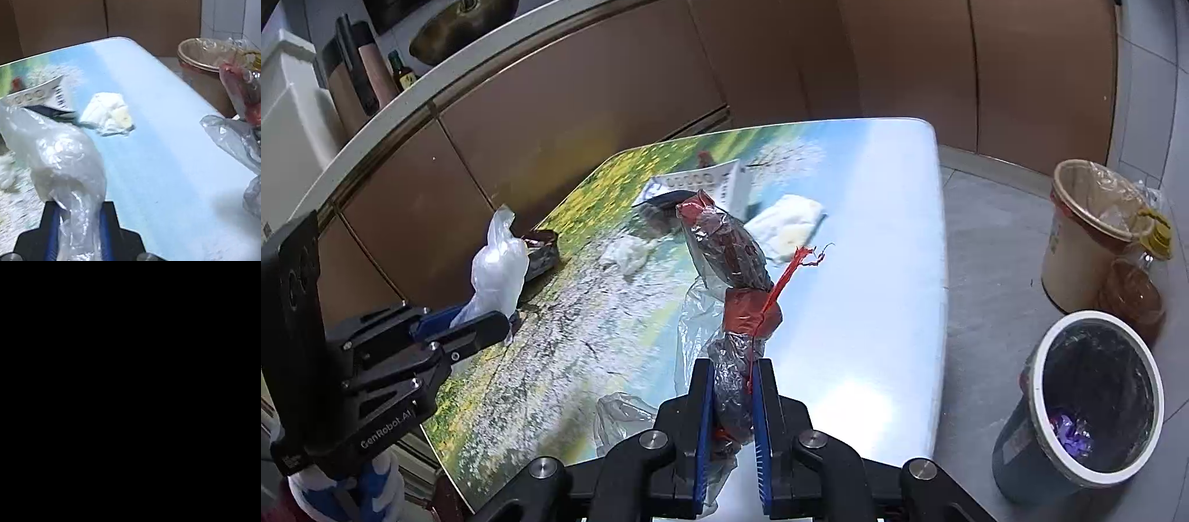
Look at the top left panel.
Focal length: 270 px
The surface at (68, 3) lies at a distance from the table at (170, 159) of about 107.6 cm.
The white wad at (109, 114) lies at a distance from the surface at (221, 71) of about 17.8 cm.
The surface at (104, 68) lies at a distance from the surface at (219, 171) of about 26.8 cm.
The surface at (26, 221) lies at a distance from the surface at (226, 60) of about 94.6 cm.
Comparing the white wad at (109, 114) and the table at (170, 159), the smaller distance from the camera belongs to the table.
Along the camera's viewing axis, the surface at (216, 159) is 28.7 cm out.
